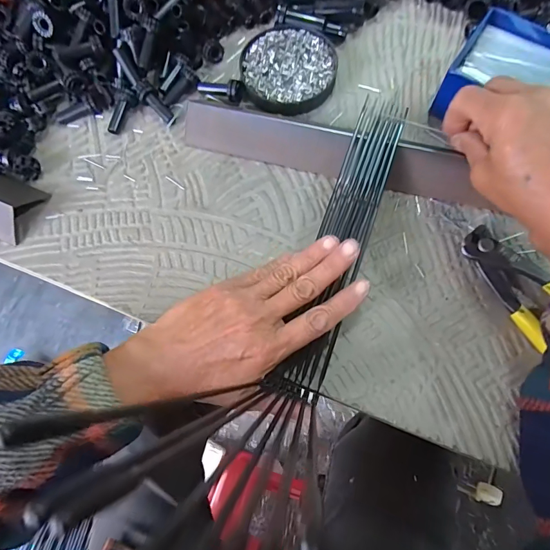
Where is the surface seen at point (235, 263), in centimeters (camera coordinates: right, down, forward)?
(-3.1, -0.9, 29.6)

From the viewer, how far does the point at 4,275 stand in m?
1.202

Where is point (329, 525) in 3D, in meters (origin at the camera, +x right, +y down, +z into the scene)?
(0.061, 0.279, 0.426)

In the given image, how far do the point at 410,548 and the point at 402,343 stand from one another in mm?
257

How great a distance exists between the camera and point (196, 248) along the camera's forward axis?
30.0 centimetres

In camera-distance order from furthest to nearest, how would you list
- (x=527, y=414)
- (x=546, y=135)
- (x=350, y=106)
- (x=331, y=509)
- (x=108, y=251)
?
(x=331, y=509) > (x=350, y=106) > (x=108, y=251) > (x=527, y=414) > (x=546, y=135)

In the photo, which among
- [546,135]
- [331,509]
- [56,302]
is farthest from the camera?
[56,302]

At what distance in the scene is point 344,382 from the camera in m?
0.266

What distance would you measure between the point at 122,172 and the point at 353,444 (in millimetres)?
383

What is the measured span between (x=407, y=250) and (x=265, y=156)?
0.140m

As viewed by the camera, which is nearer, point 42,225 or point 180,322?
point 180,322

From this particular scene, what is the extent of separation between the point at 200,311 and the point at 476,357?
7.68 inches

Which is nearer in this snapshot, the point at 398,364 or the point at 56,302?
the point at 398,364

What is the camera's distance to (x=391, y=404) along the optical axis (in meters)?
0.260

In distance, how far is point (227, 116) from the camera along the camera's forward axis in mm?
308

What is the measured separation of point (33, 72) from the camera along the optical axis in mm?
337

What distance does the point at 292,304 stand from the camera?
255 millimetres

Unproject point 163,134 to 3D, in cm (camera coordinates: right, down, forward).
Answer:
(-9.8, -12.4, 33.6)

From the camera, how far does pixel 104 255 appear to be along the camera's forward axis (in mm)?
303

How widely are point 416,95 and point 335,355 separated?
239 millimetres

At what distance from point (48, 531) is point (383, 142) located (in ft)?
3.946

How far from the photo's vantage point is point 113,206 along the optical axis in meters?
0.316

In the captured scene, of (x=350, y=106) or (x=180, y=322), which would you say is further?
(x=350, y=106)
